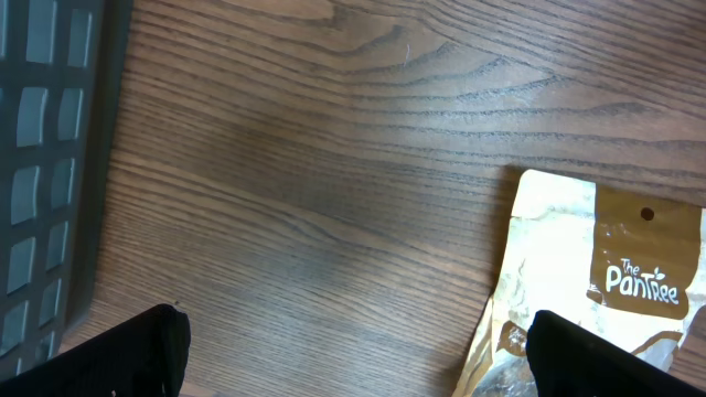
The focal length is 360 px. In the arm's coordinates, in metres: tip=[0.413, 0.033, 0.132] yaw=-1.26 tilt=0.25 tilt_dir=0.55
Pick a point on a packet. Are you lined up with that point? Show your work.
Packet: at (603, 260)
Spot straight below the gripper: (366, 206)
Error right in the picture ≈ 0.134 m
Error up in the picture ≈ -0.020 m
Picture right, in the arm's axes = (cos(yaw), sin(yaw)) = (cos(-1.26), sin(-1.26)) = (0.306, -0.952)
Picture up, in the arm's axes = (-sin(yaw), cos(yaw)) = (0.952, 0.306)
Move = error right × picture right + error up × picture up = 0.134 × (0.306, -0.952) + (-0.020) × (0.952, 0.306) = (0.022, -0.134) m
Goal = tip + move = (0.413, 0.033) + (0.022, -0.134) = (0.435, -0.101) m
Length of the move = √(0.022² + (-0.134)²) = 0.136 m
Lined up (within 0.02 m)? 0.136 ≥ 0.02, so no
